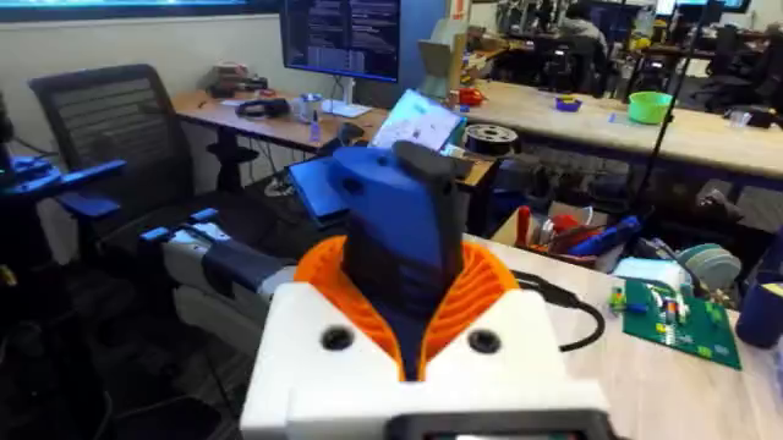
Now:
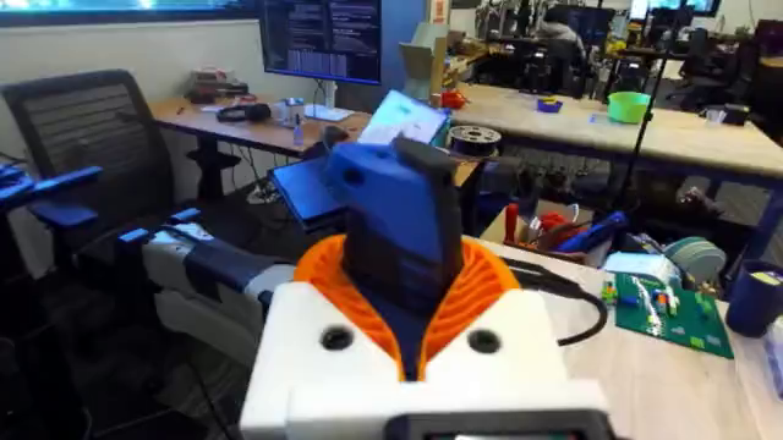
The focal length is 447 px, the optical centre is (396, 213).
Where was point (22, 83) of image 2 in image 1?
[50, 76]
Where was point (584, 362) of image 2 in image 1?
[588, 367]
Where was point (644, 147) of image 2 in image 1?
[663, 149]
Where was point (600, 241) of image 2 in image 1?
[612, 245]
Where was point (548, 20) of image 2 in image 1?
[571, 15]
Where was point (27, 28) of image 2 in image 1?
[56, 23]
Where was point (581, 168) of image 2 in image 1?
[600, 167]
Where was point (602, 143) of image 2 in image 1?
[621, 144]
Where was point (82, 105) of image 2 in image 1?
[107, 99]
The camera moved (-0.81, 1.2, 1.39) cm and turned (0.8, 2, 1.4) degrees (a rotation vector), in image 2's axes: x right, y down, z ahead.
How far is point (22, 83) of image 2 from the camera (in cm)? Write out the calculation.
Same point in image 1: (50, 76)
Lens distortion: small
Corrected for the turn = (50, 76) rotated by (-0.8, -2, -1.4) degrees = (23, 88)
Shift in y = 88 - 83 = 5 px, too small to triangulate
Depth: about 149.9 cm
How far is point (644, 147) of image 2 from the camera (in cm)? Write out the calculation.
Same point in image 1: (663, 149)
Lens distortion: small
Corrected for the turn = (663, 149) rotated by (-0.8, -2, -1.4) degrees = (640, 150)
Shift in x = 640 - 644 = -4 px, too small to triangulate
Depth: about 201.1 cm
